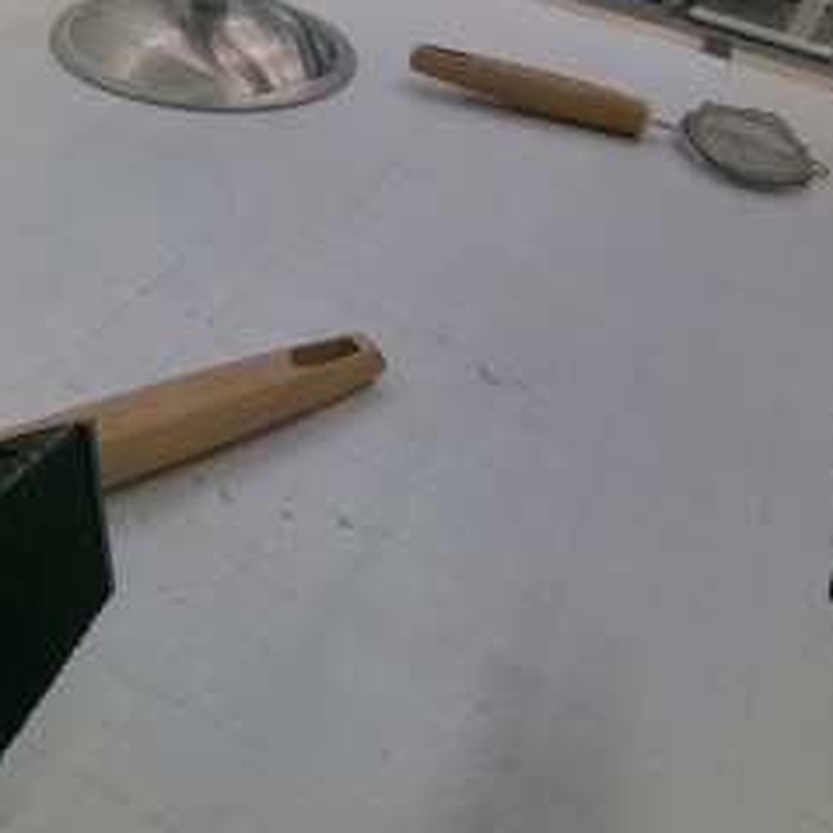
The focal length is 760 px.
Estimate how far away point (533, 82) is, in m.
0.37
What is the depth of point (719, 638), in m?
0.19
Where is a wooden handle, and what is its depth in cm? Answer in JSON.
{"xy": [547, 92], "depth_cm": 37.1}
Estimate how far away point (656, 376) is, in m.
0.25
